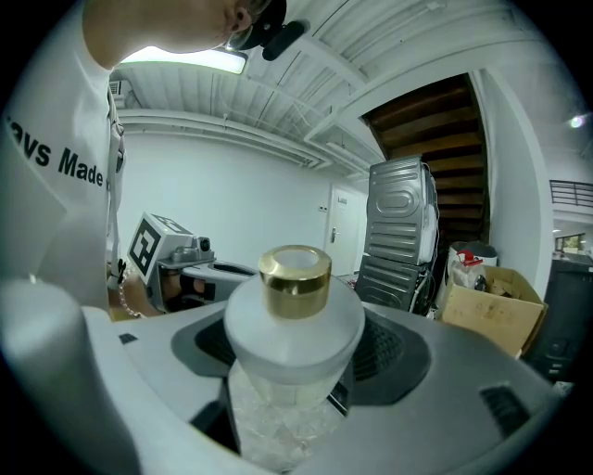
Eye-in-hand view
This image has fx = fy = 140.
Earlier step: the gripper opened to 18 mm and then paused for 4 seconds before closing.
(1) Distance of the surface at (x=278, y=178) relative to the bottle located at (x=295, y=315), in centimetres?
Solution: Around 248.2 cm
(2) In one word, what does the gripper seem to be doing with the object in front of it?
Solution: Grasping
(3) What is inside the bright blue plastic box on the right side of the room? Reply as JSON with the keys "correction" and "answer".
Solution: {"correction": "The box on the right is brown cardboard, not bright blue plastic.", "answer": "It holds assorted items that are hard to identify."}
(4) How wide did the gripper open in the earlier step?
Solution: 18 mm
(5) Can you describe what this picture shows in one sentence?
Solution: A fisheye view from a gripper shows a frosted container with a shiny gold collar held up close, with a person in a white shirt on the left and a white-walled room with stacked metallic panels and a cardboard box behind.
